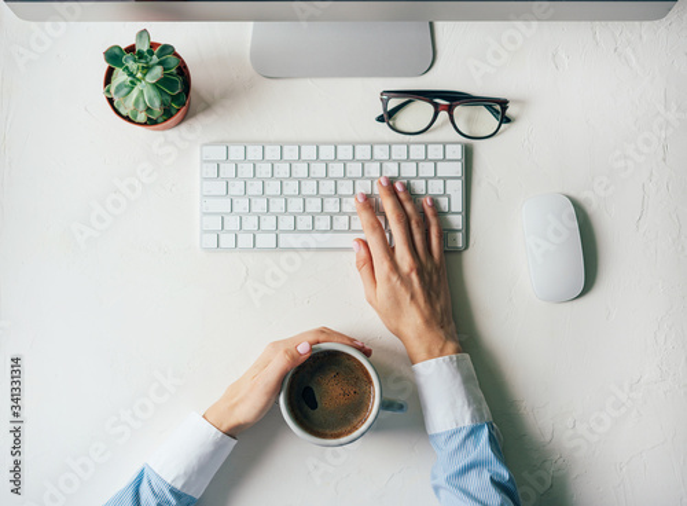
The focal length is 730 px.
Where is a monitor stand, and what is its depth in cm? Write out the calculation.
Pixel: (341, 48)
Edge pixels: (250, 48), (432, 48)
Apparent size = 432 - 250 = 182 px
Actual size ≈ 19.1 cm
Distance = focal length * actual size / apparent size = 730 * 19.1 / 182 = 76.6 cm
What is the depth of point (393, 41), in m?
0.772
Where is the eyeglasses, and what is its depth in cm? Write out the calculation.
Pixel: (436, 102)
Edge pixels: (382, 107), (510, 120)
Apparent size = sqrt((510 - 382)^2 + (120 - 107)^2) = 129 px
Actual size ≈ 13.7 cm
Distance = focal length * actual size / apparent size = 730 * 13.7 / 129 = 77.5 cm
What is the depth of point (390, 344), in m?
0.774
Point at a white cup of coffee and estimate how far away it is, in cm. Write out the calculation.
Pixel: (334, 396)
Edge pixels: (279, 406), (401, 400)
Apparent size = sqrt((401 - 279)^2 + (406 - 400)^2) = 122 px
Actual size ≈ 11.9 cm
Distance = focal length * actual size / apparent size = 730 * 11.9 / 122 = 71.2 cm
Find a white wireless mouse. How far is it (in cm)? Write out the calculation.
Pixel: (553, 248)
Edge pixels: (544, 194), (561, 301)
Apparent size = sqrt((561 - 544)^2 + (301 - 194)^2) = 108 px
Actual size ≈ 11.3 cm
Distance = focal length * actual size / apparent size = 730 * 11.3 / 108 = 76.4 cm
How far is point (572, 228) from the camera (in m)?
0.759
